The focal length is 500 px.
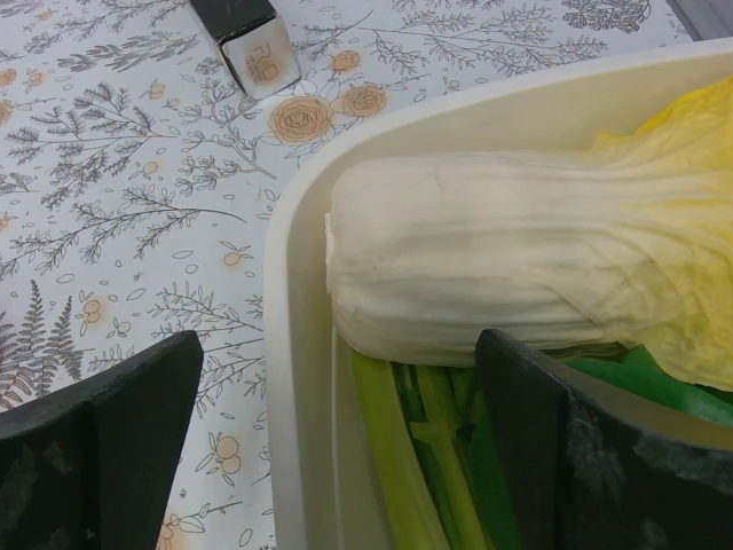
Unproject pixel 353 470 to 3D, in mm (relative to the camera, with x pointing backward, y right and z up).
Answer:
(-190, -5, -75)

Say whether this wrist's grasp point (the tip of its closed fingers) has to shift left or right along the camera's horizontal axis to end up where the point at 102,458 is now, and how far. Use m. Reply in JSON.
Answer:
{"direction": "left", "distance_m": 0.040}

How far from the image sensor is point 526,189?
0.155 m

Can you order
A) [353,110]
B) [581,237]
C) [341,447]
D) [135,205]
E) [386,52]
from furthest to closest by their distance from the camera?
[386,52], [353,110], [135,205], [341,447], [581,237]

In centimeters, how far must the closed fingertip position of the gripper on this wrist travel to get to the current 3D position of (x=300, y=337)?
1.8

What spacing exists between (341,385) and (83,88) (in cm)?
29.1

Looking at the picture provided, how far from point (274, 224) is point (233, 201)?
11.8cm

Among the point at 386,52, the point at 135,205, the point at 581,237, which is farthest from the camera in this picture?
the point at 386,52

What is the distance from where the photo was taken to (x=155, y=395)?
112 mm

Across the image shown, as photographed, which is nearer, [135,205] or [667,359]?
[667,359]

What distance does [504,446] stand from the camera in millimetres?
128

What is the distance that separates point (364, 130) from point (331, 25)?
196 mm

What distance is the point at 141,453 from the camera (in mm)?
104

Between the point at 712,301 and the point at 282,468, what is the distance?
0.134 m

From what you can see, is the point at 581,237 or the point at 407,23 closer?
the point at 581,237

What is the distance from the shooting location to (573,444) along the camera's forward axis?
91mm

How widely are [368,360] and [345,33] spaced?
0.813 ft

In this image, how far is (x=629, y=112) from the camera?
20.6 cm

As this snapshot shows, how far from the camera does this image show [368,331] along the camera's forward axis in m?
0.166

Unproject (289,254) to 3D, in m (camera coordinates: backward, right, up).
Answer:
(-0.168, -0.027, 0.007)

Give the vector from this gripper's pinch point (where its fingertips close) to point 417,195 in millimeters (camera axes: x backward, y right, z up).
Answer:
(-4, 24, 44)

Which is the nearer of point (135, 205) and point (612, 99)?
point (612, 99)

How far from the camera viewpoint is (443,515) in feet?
0.585

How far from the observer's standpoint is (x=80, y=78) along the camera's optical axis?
34.1cm

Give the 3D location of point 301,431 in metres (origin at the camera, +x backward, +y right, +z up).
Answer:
(-0.145, -0.019, -0.046)

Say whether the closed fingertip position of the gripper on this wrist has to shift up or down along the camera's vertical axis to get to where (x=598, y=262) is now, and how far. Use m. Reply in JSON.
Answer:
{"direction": "up", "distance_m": 0.024}

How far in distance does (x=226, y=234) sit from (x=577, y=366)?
0.626ft
